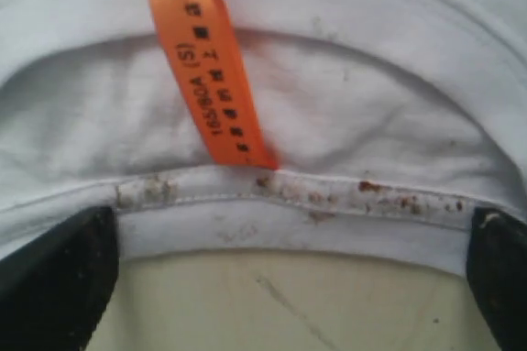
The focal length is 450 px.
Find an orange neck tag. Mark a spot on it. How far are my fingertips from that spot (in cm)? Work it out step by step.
Where the fingertips would meet: pixel (297, 240), depth ~ 12.0 cm
Orange neck tag: pixel (206, 66), depth ~ 9.5 cm
Forward = object depth - fingertip depth = 9.5 - 12.0 = -2.5 cm
Right of the fingertips ~ -2.0 cm
Down from the fingertips ~ -4.3 cm
Straight-line distance = sqrt(forward**2 + right**2 + down**2) = sqrt((-2.5)**2 + (-2.0)**2 + (-4.3)**2) = 5.4 cm
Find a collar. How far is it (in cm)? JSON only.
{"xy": [302, 204], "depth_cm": 11.5}
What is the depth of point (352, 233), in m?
0.12
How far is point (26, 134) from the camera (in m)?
0.11
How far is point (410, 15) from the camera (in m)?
0.10
